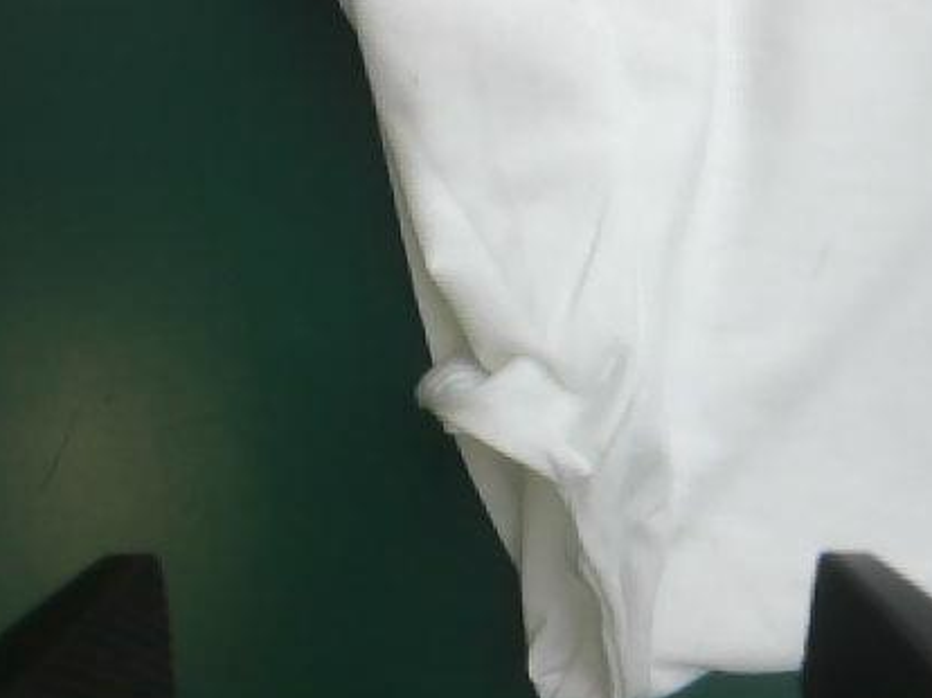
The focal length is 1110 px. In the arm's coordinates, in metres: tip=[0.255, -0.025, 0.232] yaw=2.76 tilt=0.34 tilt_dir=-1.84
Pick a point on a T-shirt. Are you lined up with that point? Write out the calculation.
T-shirt: pixel (786, 237)
Spot straight below the gripper: (514, 455)
Error right in the picture ≈ 0.067 m
Error up in the picture ≈ 0.051 m
Picture right, in the arm's axes = (cos(yaw), sin(yaw)) = (cos(2.76), sin(2.76)) = (-0.928, 0.372)
Picture up, in the arm's axes = (-sin(yaw), cos(yaw)) = (-0.372, -0.928)
Move = error right * picture right + error up * picture up = 0.067 * (-0.928, 0.372) + 0.051 * (-0.372, -0.928) = (-0.081, -0.022) m
Target = tip + move = (0.255, -0.025) + (-0.081, -0.022) = (0.174, -0.047) m
Distance to move = sqrt((-0.081)^2 + (-0.022)^2) = 0.084 m
Lined up (within 0.02 m)? 0.084 >= 0.02, so no
